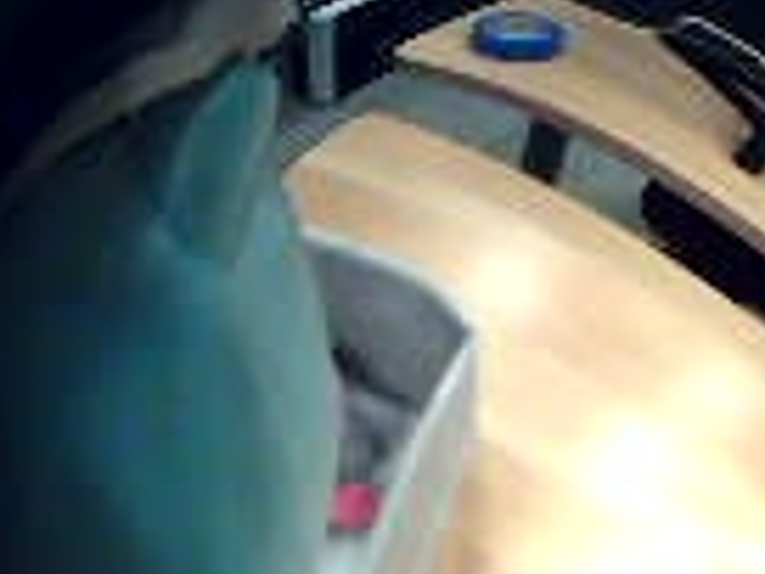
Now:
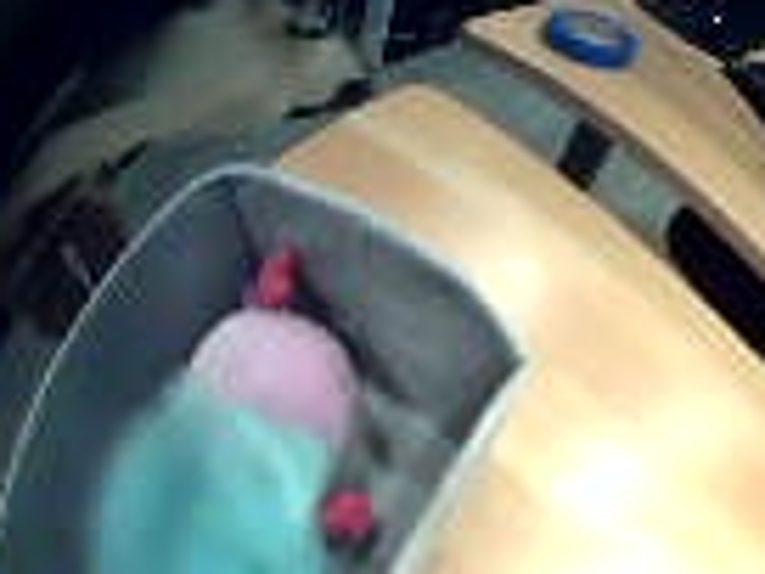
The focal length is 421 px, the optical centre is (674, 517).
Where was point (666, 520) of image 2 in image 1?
[668, 478]
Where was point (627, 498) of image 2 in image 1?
[625, 462]
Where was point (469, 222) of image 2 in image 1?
[435, 232]
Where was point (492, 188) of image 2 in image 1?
[452, 197]
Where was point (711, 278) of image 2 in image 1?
[689, 245]
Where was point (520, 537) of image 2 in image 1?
[527, 512]
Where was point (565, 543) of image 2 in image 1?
[571, 512]
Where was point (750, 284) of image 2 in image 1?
[733, 244]
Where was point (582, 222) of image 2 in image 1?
[543, 211]
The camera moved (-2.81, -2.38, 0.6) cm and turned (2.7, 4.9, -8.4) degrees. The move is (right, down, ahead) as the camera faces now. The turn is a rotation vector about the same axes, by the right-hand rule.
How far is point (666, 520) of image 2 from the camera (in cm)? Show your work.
Match in image 1: (668, 478)
Lens distortion: small
Corrected for the turn = (668, 478) rotated by (-2.7, -4.9, 8.4) degrees = (636, 495)
Shift in x = 636 - 666 = -30 px
Pixels from centre = 636 - 674 = -38 px
Depth = (focal length * move right - pixels from centre * move ahead) / shift = (421 * (-2.81) - (-38) * 0.6) / (-30) = (-1183.01 - (-22.8)) / (-30) = -1160.21 / (-30) = 38.7 cm
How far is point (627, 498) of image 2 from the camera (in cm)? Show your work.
Match in image 1: (625, 462)
Lens distortion: small
Corrected for the turn = (625, 462) rotated by (-2.7, -4.9, 8.4) degrees = (596, 472)
Shift in x = 596 - 627 = -31 px
Pixels from centre = 596 - 674 = -78 px
Depth = (focal length * move right - pixels from centre * move ahead) / shift = (421 * (-2.81) - (-78) * 0.6) / (-31) = (-1183.01 - (-46.8)) / (-31) = -1136.21 / (-31) = 36.7 cm
